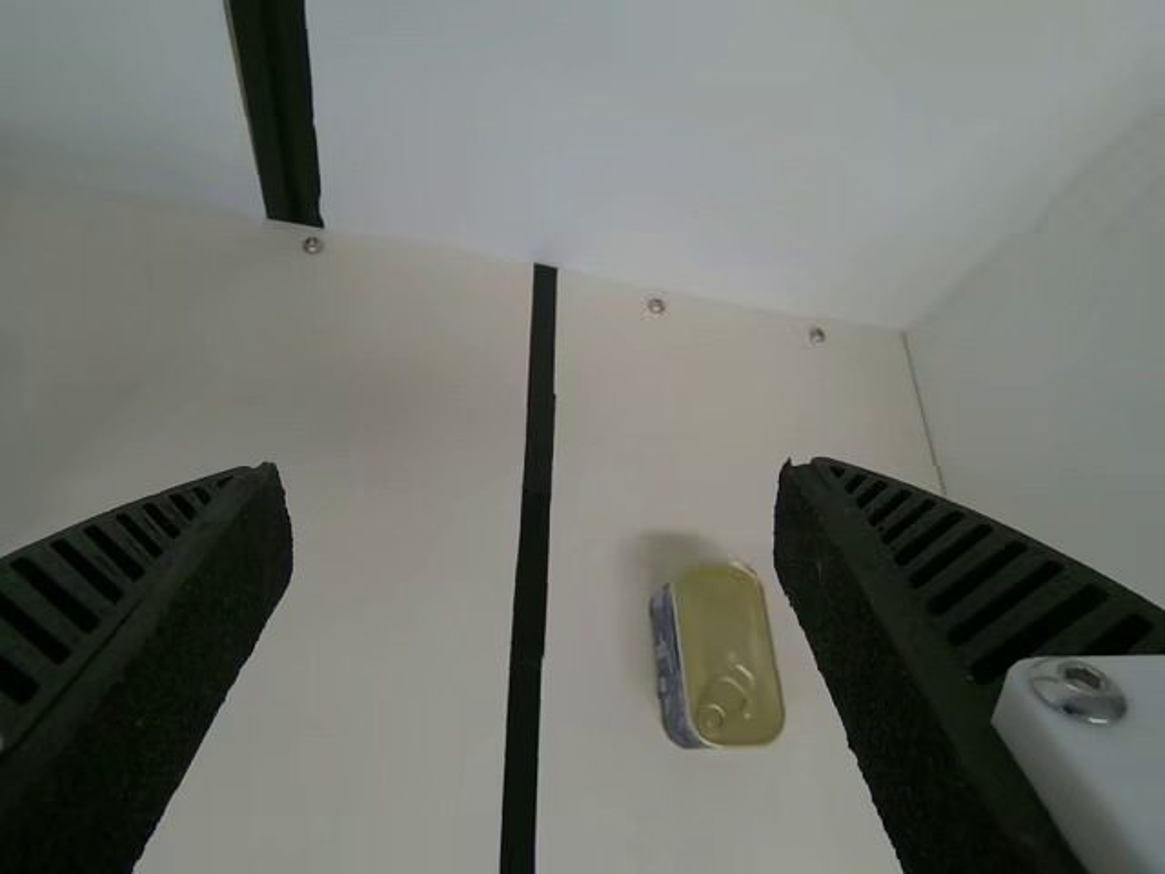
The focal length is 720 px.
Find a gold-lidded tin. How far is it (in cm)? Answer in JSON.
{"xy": [730, 647], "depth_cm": 38.9}
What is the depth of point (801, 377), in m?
0.561
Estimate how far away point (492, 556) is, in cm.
43.0
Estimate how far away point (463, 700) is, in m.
0.388
